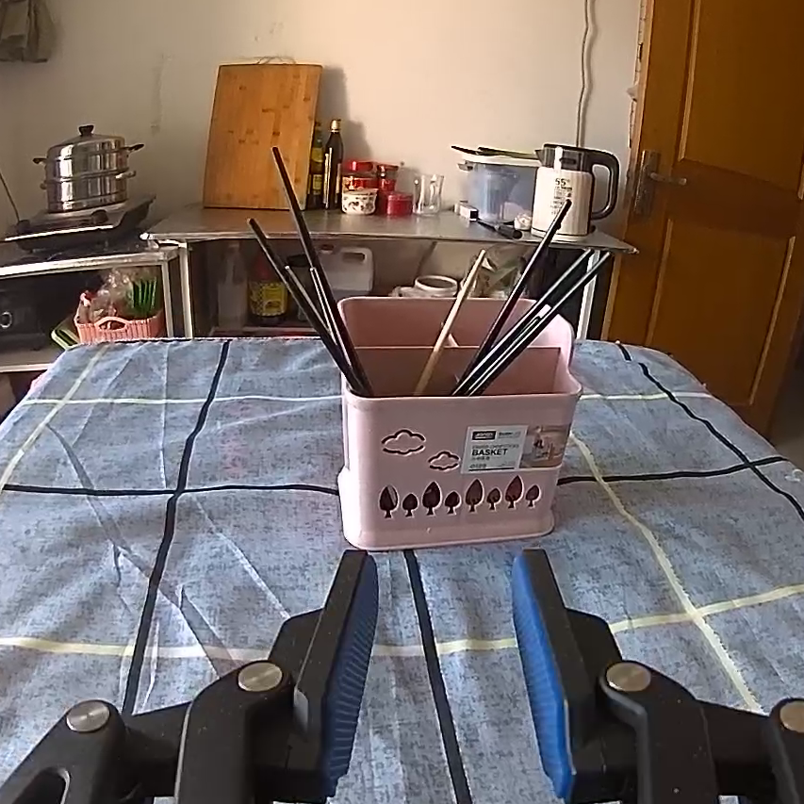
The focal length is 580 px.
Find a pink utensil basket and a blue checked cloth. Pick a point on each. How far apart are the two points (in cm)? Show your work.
Pink utensil basket: pixel (437, 469), depth: about 35.9 cm
Blue checked cloth: pixel (144, 520), depth: about 35.9 cm
Offset across the image: about 20.8 cm
Depth offset = 35.9 - 35.9 = 0.0 cm
Total distance = sqrt(offset across the image^2 + depth offset^2) = sqrt(20.8^2 + 0.0^2) = 20.8 cm
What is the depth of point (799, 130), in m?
1.41
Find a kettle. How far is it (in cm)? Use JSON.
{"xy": [568, 172], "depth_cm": 128.4}
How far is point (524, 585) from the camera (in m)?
0.11
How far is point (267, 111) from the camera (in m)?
1.43
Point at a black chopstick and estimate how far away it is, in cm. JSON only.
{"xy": [349, 371], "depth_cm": 32.7}
